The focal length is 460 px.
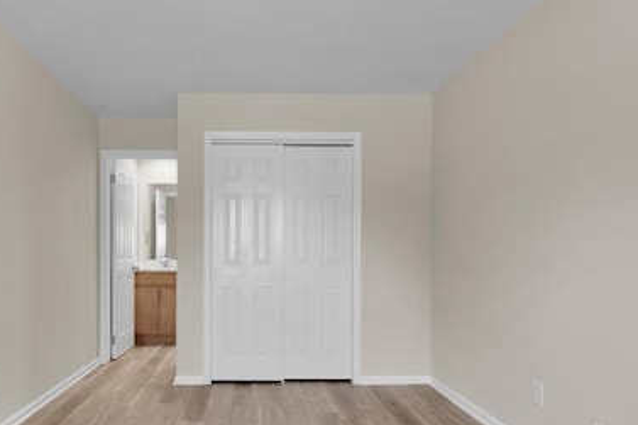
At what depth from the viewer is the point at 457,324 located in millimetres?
3530

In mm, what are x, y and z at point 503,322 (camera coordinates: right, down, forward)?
(1098, 684, 2928)

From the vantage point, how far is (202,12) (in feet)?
8.59

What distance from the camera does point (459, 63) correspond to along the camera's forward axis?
356 cm

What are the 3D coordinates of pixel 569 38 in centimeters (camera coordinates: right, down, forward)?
(119, -83, 251)

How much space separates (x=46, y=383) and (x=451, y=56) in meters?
3.69

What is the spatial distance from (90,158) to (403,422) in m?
3.52

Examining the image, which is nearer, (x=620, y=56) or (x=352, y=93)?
(x=620, y=56)

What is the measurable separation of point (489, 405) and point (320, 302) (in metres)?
1.51

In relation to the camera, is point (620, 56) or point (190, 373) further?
point (190, 373)

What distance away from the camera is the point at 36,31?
2.68 metres

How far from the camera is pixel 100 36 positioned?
9.19 feet

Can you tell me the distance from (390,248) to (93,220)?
279cm

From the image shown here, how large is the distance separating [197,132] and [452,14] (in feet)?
6.86

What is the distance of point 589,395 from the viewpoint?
2.22 m

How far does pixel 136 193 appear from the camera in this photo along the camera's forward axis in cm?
532

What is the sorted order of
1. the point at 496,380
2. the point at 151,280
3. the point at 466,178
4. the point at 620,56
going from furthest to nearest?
the point at 151,280 > the point at 466,178 > the point at 496,380 > the point at 620,56

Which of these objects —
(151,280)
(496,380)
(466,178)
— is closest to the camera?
(496,380)

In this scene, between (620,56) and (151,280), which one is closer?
(620,56)

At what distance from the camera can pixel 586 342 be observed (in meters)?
2.26

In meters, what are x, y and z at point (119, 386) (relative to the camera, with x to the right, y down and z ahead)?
(-1.64, 1.43, 3.49)

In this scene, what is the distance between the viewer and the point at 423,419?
310 centimetres

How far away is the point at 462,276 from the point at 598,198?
1.35 meters
